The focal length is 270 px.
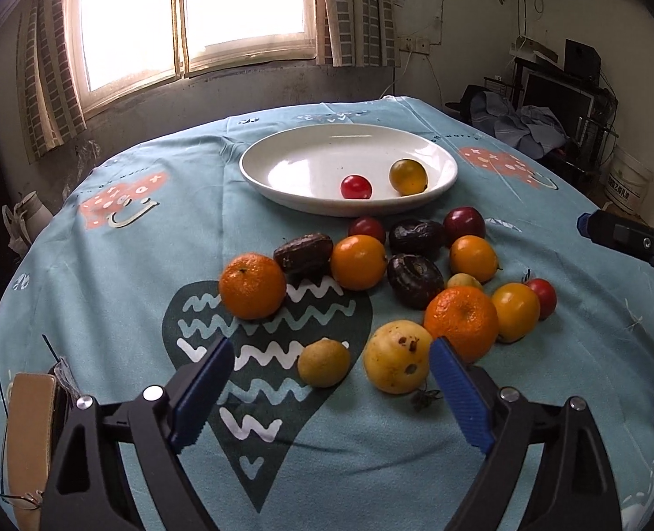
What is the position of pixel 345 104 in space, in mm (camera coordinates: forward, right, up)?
(598, 46, 406)

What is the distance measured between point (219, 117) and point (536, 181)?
1.094m

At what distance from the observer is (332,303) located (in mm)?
182

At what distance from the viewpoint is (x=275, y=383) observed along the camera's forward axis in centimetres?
14.0

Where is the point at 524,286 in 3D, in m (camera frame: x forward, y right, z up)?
(0.146, 0.132, -0.014)

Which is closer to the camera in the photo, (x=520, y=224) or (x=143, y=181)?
(x=520, y=224)

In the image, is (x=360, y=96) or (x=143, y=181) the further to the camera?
(x=360, y=96)

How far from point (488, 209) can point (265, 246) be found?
23.3 cm

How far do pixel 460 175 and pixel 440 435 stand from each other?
307 mm

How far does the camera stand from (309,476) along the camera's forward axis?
0.102 m

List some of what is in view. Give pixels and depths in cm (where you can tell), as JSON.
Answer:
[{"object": "white oval plate", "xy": [287, 161], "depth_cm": 33.9}, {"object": "spotted yellow fruit", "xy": [397, 357], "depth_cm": 12.0}, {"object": "white jug", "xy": [31, 214]}, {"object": "tan glasses case", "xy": [26, 434]}, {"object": "small red tomato", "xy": [356, 187], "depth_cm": 24.3}, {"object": "small yellow fruit", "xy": [323, 362], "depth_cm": 13.0}]

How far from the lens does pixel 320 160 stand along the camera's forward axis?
34.1 cm

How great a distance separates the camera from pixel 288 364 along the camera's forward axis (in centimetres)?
15.0

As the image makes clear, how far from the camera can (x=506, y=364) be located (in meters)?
0.137

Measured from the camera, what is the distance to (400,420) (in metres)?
0.120

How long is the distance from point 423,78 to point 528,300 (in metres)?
1.352

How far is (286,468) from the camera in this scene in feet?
0.343

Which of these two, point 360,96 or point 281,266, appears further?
point 360,96
